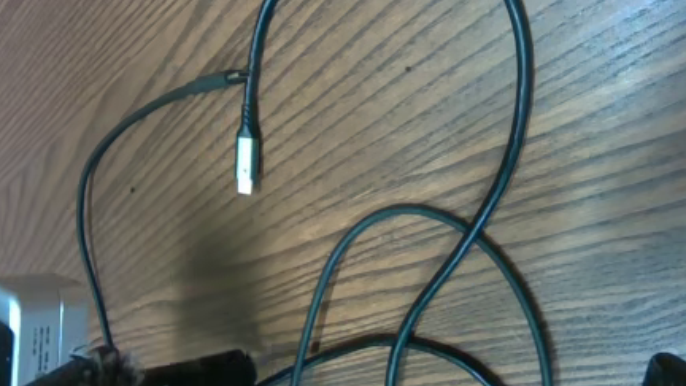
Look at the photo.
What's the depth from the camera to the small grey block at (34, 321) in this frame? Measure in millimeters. About 184 mm.
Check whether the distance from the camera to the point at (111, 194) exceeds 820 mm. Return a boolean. false
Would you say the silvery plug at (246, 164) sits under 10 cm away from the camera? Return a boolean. false
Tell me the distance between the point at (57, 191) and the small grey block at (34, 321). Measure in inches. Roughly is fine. Approximately 8 in.
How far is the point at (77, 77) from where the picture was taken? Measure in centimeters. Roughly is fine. 33 cm or so.
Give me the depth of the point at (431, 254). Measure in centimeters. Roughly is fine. About 21 cm from the camera.
